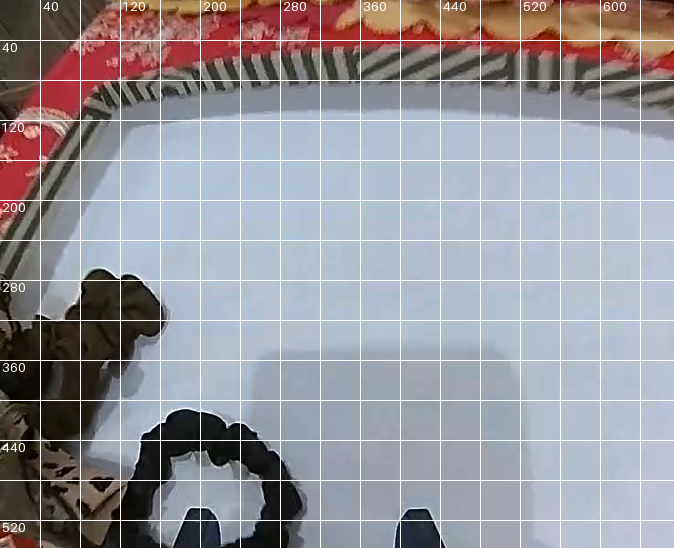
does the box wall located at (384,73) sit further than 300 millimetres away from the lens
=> No
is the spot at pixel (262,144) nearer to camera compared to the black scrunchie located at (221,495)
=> No
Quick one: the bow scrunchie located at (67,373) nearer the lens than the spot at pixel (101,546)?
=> No
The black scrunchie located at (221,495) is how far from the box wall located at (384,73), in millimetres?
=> 194 millimetres
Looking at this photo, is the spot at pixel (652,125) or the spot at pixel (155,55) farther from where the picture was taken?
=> The spot at pixel (155,55)
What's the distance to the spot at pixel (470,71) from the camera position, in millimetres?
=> 235 millimetres
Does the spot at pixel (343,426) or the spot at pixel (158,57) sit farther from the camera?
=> The spot at pixel (158,57)
